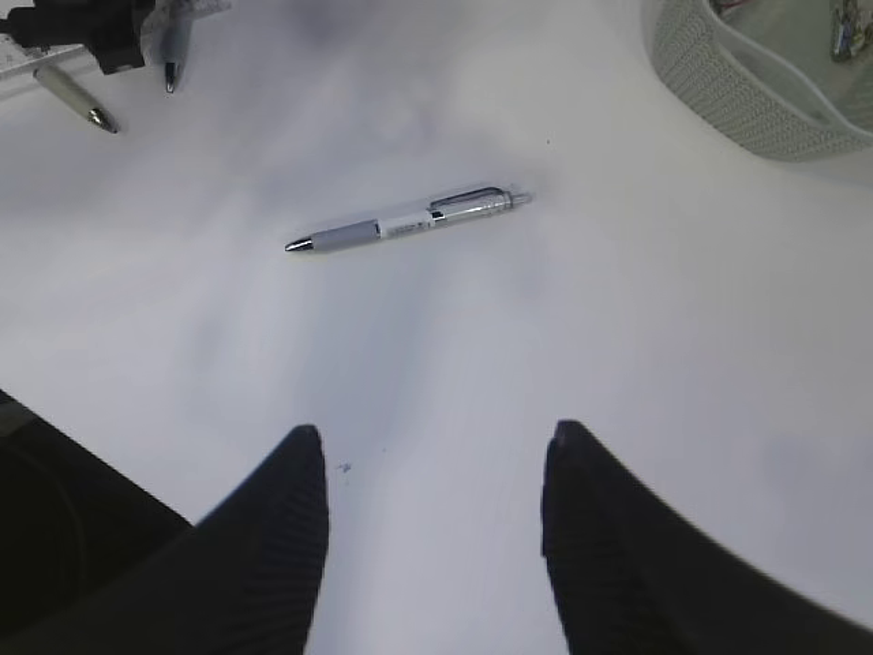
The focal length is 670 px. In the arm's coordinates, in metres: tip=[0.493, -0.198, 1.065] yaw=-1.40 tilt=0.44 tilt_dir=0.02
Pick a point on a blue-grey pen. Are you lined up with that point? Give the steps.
Blue-grey pen: at (483, 204)
Where the gripper would land: (391, 350)
Gap right in the image ≈ 0.056 m
Gap up in the image ≈ 0.087 m
Image right, in the arm's axes = (cos(yaw), sin(yaw)) = (cos(-1.40), sin(-1.40)) = (0.170, -0.985)
Image up, in the arm's axes = (-sin(yaw), cos(yaw)) = (0.985, 0.170)
Move = gap right × image right + gap up × image up = 0.056 × (0.170, -0.985) + 0.087 × (0.985, 0.170) = (0.095, -0.040) m
Target = tip + move = (0.493, -0.198) + (0.095, -0.040) = (0.588, -0.238) m
Length of the move = √(0.095² + (-0.040)²) = 0.103 m
Lined up (within 0.02 m)? 0.103 ≥ 0.02, so no
